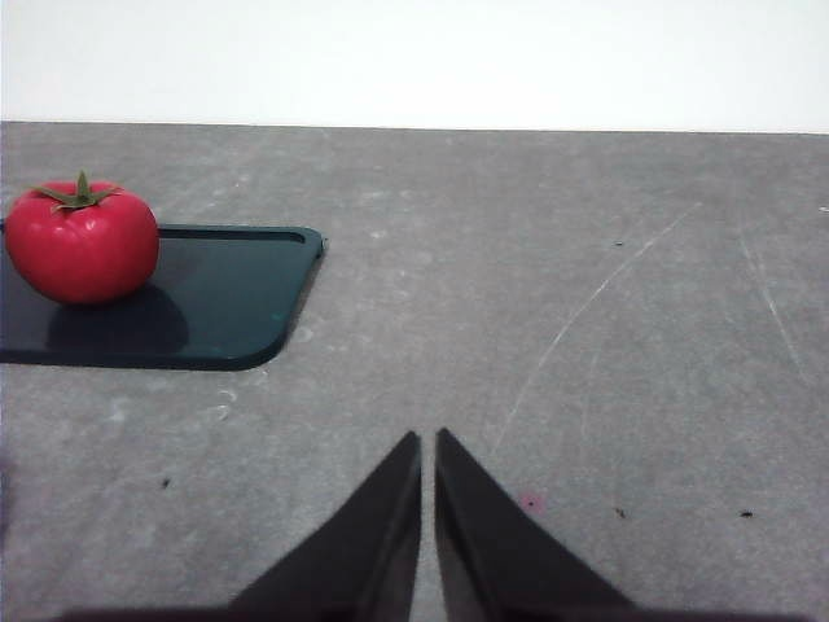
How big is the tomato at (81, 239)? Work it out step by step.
Real size ≈ 7.7 cm
Endpoints: (66, 182), (99, 302)
Size in pixels = √((99 − 66)² + (302 − 182)²) = 124 px
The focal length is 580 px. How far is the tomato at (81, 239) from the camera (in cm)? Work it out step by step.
Depth = focal length × real size ÷ size in pixels = 580 × 7.7 ÷ 124 = 36.0 cm
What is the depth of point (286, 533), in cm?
23.7
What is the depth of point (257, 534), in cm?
23.6
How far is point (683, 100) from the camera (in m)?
0.66
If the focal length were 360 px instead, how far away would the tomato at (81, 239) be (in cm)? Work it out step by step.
Depth = focal length × real size ÷ size in pixels = 360 × 7.7 ÷ 124 = 22.4 cm
